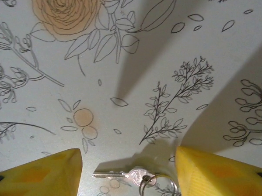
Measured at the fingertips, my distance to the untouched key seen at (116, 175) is 2.1 centimeters.
